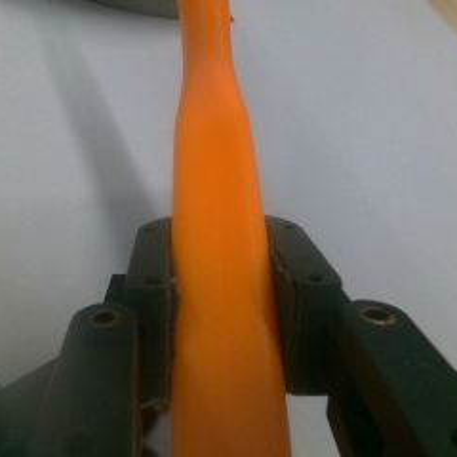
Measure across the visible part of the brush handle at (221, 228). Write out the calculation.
Physical size ~ 2.0 cm
Opposite edges: (172, 230), (266, 227)
Size in the image = sqrt((266 - 172)**2 + (230 - 227)**2) = 94 px
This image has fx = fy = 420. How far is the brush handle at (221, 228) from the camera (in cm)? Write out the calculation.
Distance = focal length * physical size / size in the image = 420 * 2.0 / 94 = 8.9 cm
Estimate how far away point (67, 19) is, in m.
0.22
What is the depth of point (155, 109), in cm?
20.1
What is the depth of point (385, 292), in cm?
17.2
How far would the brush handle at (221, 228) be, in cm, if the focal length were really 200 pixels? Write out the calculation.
Distance = focal length * physical size / size in the image = 200 * 2.0 / 94 = 4.3 cm
